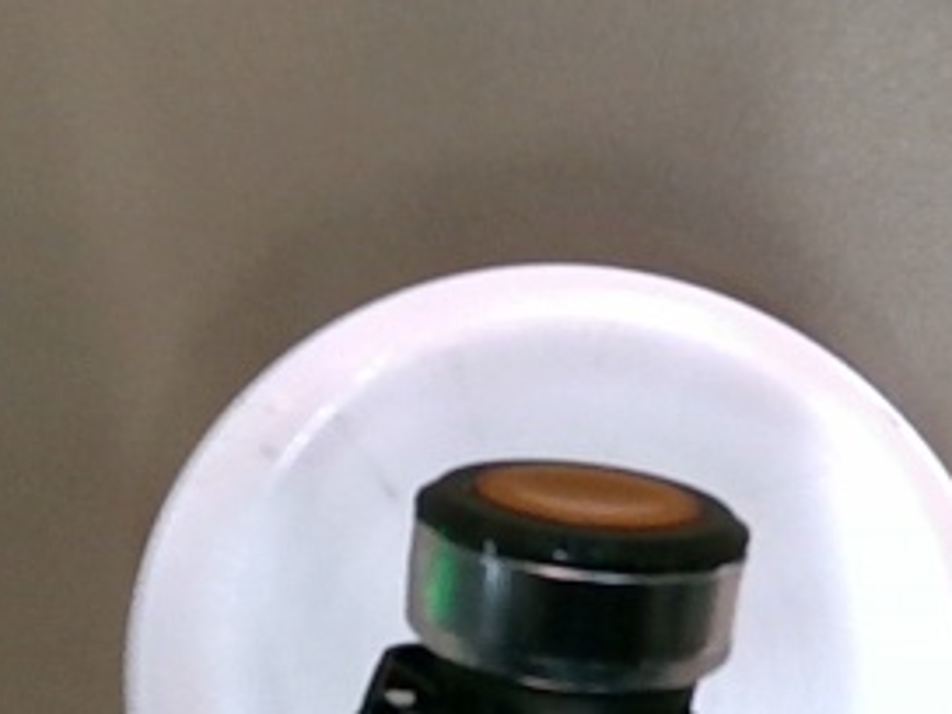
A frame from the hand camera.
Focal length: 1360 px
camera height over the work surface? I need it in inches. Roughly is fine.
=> 11 inches.
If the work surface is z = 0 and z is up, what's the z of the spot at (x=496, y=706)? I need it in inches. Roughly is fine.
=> 6 inches.
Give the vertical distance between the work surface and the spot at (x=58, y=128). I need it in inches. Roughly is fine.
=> 0 inches.
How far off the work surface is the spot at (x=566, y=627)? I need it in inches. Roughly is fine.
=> 6 inches.
